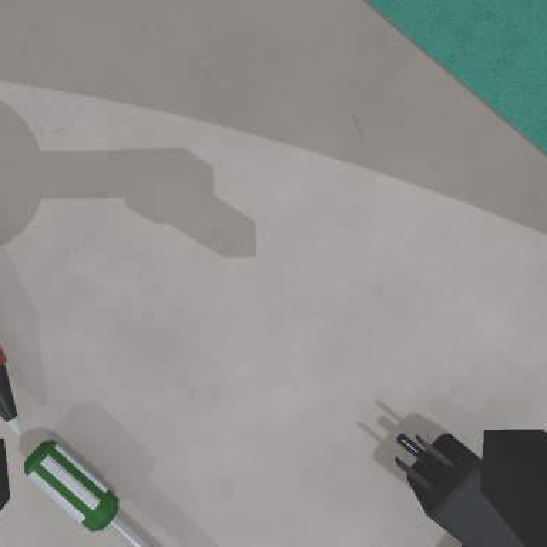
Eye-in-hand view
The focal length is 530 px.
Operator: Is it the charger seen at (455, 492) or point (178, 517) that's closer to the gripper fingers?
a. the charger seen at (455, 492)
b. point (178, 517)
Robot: a.
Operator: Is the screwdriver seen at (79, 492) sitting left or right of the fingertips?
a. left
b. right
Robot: a.
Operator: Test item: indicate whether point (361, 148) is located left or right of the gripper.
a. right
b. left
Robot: a.
